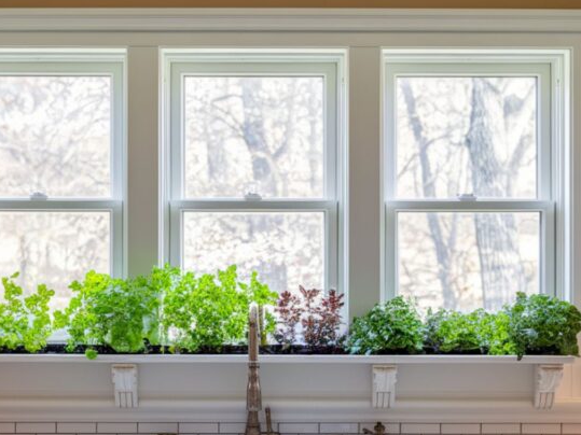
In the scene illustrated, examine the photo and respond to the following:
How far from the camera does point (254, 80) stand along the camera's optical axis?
10.8 ft

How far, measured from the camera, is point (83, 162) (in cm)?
328

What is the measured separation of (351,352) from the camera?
3.11m

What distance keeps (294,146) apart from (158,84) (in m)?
0.47

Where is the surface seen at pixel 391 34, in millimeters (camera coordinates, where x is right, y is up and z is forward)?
(308, 556, 3198)

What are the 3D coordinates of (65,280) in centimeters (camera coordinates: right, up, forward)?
(-71, -20, 326)

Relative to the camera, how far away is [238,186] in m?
3.31

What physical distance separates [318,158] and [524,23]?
2.46 feet

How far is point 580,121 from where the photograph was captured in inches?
127

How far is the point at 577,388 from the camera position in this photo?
3235 millimetres

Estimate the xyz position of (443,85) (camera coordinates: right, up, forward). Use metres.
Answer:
(0.48, 0.42, 3.33)

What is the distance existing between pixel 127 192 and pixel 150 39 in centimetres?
47

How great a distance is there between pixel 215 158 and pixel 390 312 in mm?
736

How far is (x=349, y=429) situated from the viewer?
3.18 meters

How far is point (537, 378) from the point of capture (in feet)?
10.3

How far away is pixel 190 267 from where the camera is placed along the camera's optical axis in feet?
10.8

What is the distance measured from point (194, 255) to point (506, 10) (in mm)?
1215

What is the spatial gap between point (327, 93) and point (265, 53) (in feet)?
0.76
